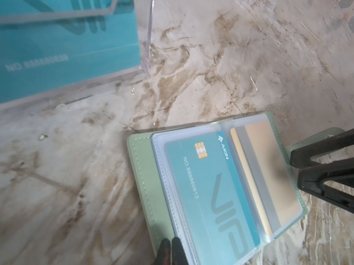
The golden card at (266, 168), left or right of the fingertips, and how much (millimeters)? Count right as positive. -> 87
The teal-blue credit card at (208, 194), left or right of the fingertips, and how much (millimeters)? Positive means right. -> 27
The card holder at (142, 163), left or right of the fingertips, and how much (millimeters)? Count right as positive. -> -16
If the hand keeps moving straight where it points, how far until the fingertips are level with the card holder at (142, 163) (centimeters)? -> 2.9
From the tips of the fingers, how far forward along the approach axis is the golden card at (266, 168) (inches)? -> 2.5
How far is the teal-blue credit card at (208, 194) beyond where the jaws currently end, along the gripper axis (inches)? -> 1.2
